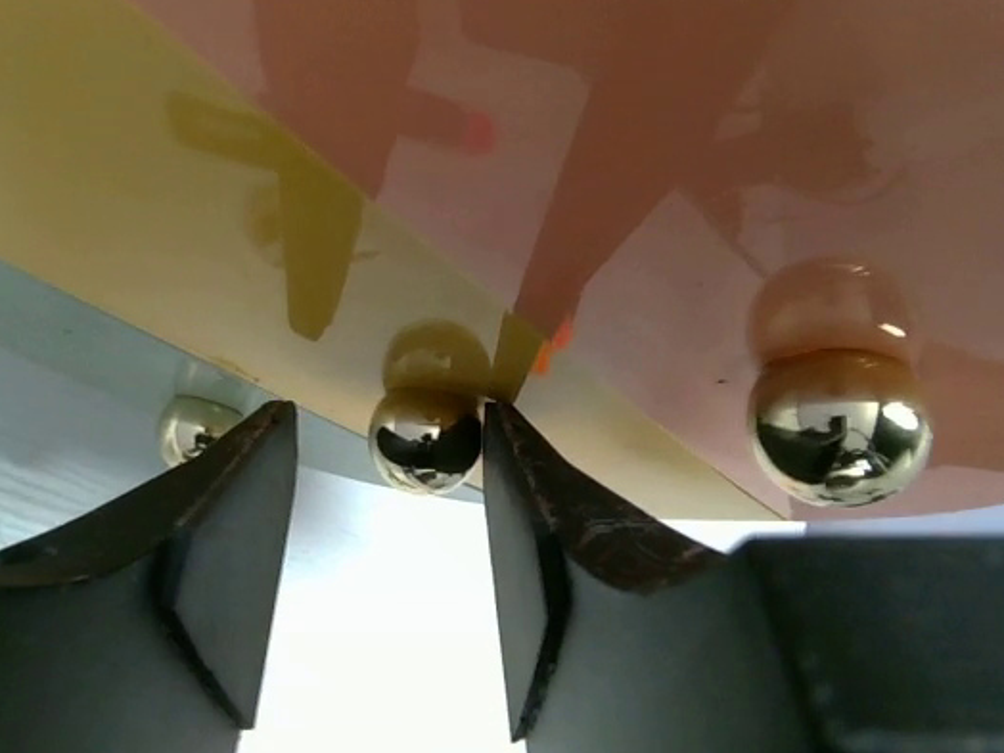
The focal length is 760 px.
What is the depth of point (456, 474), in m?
0.148
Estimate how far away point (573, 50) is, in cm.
8.0
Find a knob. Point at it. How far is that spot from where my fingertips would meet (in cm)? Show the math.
Where the fingertips would meet: pixel (385, 417), depth ~ 14.9 cm
Knob: pixel (842, 435), depth ~ 10.3 cm
Forward = object depth - fingertip depth = 10.3 - 14.9 = -4.6 cm
Right of the fingertips ~ 6.4 cm
Down from the fingertips ~ -0.3 cm
Distance = sqrt(forward**2 + right**2 + down**2) = sqrt((-4.6)**2 + 6.4**2 + (-0.3)**2) = 7.9 cm
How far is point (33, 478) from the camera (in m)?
0.223
